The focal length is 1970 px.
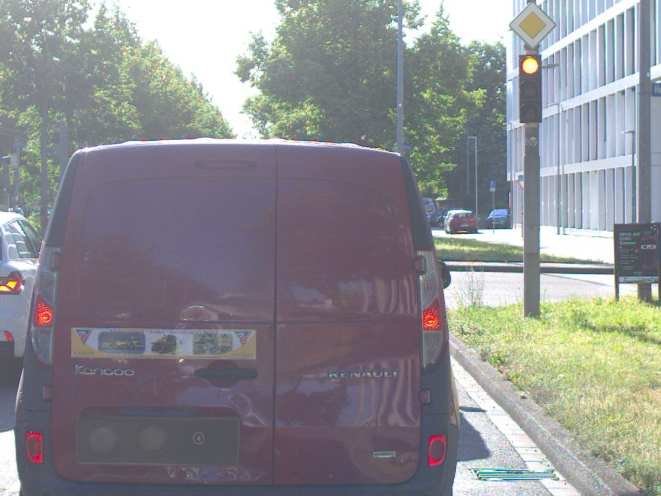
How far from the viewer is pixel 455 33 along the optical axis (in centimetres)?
6687

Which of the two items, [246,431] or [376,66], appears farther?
[376,66]

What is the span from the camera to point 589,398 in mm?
14227

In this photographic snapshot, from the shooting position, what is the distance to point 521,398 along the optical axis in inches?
582

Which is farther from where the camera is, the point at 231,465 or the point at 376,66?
the point at 376,66

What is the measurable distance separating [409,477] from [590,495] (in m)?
3.49

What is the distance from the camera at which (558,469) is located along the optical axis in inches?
468

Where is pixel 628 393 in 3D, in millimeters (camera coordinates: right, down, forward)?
(2133, 1029, 14144)

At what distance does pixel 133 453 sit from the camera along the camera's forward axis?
7564 mm

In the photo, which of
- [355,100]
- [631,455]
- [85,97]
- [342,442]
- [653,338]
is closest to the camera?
[342,442]

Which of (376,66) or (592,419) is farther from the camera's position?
(376,66)

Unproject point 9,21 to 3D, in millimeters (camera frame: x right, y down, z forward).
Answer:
(-11235, -7856, 69013)

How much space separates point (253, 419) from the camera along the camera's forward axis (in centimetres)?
733

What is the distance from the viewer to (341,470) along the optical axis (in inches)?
295

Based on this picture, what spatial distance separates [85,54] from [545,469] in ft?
187

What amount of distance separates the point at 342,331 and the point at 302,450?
473mm

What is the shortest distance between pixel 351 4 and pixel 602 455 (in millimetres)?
55450

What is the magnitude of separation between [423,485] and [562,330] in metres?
13.5

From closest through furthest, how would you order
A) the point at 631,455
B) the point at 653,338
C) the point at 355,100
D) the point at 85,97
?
the point at 631,455
the point at 653,338
the point at 355,100
the point at 85,97

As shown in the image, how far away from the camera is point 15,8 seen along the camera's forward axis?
6905 cm

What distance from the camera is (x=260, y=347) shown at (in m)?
7.47

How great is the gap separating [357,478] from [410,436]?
0.26 meters

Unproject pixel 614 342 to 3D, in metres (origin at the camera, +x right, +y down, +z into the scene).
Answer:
(2.77, 0.92, 19.27)
